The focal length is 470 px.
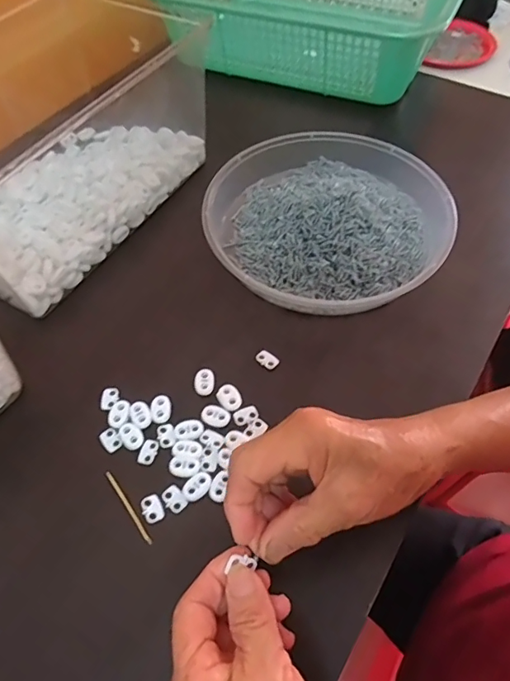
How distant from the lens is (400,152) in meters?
0.491

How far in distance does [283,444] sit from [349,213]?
264mm

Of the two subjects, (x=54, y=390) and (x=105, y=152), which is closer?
(x=54, y=390)

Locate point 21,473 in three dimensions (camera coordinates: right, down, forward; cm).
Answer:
(-17.3, 9.8, 34.9)

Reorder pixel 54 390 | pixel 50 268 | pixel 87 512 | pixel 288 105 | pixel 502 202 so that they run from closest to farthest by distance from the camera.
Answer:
pixel 87 512 → pixel 54 390 → pixel 50 268 → pixel 502 202 → pixel 288 105

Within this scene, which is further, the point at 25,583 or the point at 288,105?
the point at 288,105

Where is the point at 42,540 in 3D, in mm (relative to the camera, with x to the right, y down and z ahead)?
(-147, 138, 325)

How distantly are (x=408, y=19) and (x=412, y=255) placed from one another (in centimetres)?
49.4

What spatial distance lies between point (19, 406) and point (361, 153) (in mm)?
421

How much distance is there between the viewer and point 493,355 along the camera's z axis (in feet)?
2.498

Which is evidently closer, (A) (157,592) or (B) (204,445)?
(A) (157,592)

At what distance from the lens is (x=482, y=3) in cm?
90.9

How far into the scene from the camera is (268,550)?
0.259m

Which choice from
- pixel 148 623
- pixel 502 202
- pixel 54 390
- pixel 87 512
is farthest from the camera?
pixel 502 202

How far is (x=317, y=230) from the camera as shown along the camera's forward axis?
0.437 metres

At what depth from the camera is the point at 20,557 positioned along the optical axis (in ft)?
1.048

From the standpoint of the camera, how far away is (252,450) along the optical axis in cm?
25.5

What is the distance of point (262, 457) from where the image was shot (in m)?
0.250

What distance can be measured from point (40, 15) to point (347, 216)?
417 millimetres

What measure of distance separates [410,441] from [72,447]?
0.817ft

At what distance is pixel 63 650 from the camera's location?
290 mm

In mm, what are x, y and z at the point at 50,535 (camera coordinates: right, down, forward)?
(-142, 135, 326)

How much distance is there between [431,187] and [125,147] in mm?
337
